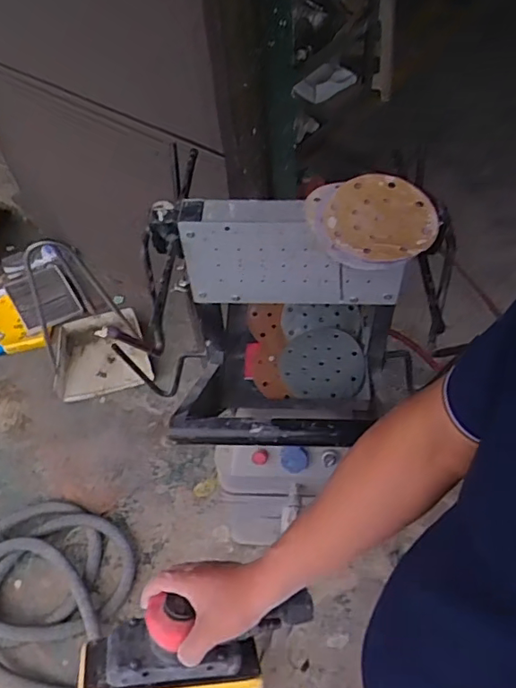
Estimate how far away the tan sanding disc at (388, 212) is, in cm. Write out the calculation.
Edge pixels: (324, 217), (439, 217)
Real size ≈ 14.8 cm
Apparent size = 439 - 324 = 115 px
Focal length ≈ 550 px
Distance from the camera = focal length × real size / apparent size = 550 × 14.8 / 115 = 70.8 cm
